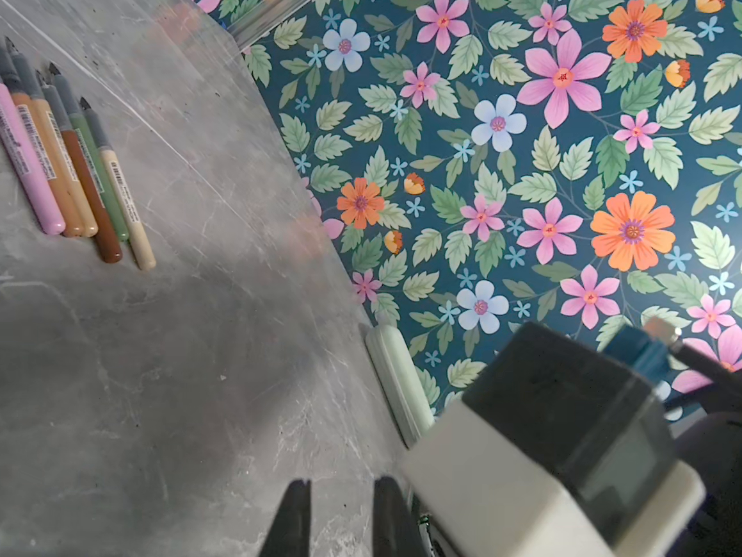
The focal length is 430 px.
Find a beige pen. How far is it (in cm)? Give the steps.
Location: (141, 249)
Edge pixels: (89, 105), (149, 269)
Span in the image = sqrt((149 - 89)**2 + (269 - 105)**2) = 175 px
Actual span ~ 11.5 cm
Distance from the camera = focal length * actual span / span in the image = 430 * 11.5 / 175 = 28.3 cm
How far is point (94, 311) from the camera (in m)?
0.232
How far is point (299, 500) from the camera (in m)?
0.086
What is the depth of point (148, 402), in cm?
23.6
